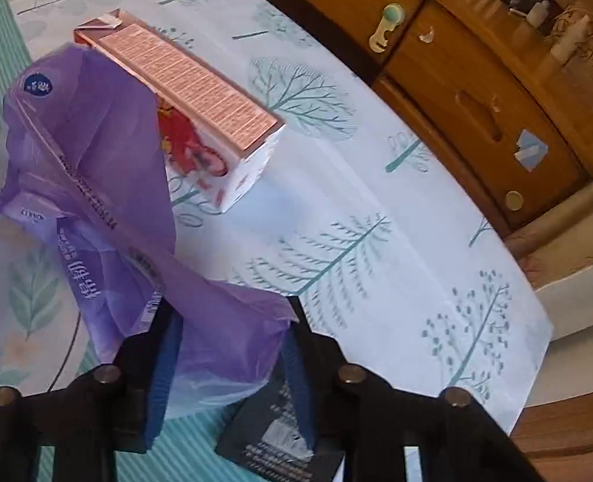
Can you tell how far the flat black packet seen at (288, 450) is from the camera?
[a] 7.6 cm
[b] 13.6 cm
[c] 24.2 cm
b
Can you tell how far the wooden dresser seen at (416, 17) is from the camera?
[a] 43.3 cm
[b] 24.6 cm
a
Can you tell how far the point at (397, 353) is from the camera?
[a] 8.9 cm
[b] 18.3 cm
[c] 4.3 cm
b
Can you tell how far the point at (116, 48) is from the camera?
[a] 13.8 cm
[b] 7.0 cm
a
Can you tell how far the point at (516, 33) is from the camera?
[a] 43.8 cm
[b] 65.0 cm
a
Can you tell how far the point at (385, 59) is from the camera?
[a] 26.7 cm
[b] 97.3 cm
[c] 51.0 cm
c
